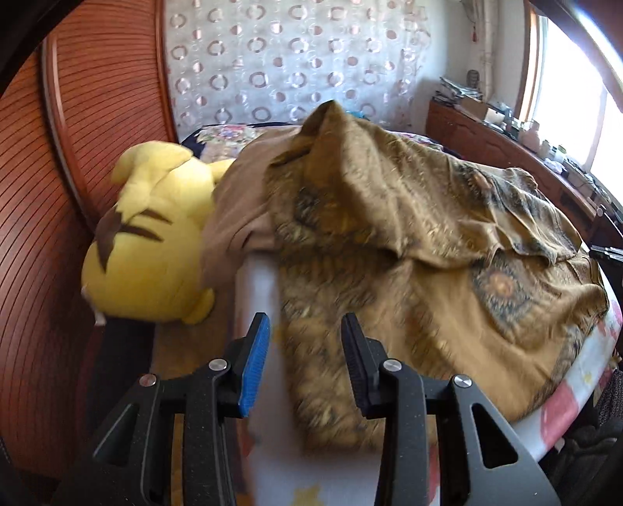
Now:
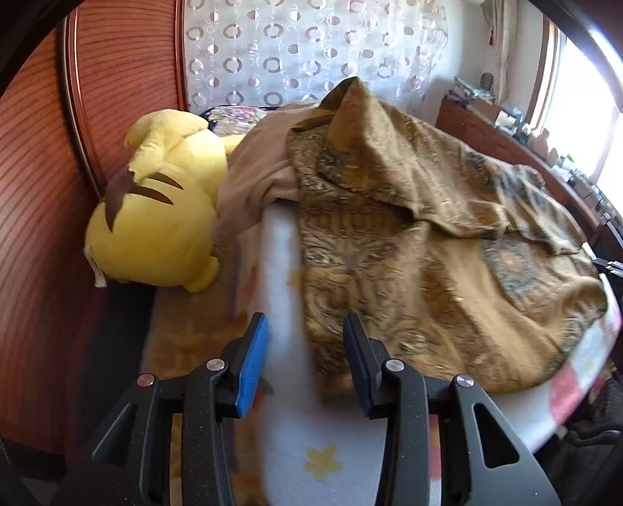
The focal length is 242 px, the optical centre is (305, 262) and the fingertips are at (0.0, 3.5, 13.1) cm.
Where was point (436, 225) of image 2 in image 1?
[421, 261]
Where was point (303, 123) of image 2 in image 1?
[282, 157]
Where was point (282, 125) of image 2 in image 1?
[261, 159]
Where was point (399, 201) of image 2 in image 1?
[381, 241]
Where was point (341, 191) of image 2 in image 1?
[320, 238]
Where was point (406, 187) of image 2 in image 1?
[388, 224]
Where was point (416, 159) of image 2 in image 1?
[402, 182]
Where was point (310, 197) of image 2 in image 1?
[287, 246]
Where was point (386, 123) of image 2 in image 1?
[367, 148]
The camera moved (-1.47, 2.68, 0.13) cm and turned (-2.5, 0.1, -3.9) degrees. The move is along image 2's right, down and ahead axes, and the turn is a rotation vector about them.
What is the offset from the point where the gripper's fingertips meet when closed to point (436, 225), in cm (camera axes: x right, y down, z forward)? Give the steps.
In image 1: (421, 261)
Lens distortion: too large to triangulate
Depth by eye ≈ 17.1 cm
Right of the camera ≈ 10.4 cm
Down from the camera ≈ -2.9 cm
Offset = (right, down, depth) − fingertips = (10.4, -2.9, 17.1) − (0.0, 3.5, 13.1) = (10.4, -6.4, 4.0) cm
If I closed now, would that point be between the fingertips? no
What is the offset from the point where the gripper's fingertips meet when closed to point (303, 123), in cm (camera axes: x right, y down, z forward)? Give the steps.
In image 1: (282, 157)
Lens distortion: too large to triangulate
Depth by eye ≈ 22.5 cm
Right of the camera ≈ -0.2 cm
Down from the camera ≈ -14.6 cm
Offset = (right, down, depth) − fingertips = (-0.2, -14.6, 22.5) − (0.0, 3.5, 13.1) = (-0.2, -18.1, 9.4) cm
If I closed now, would that point be between the fingertips? no
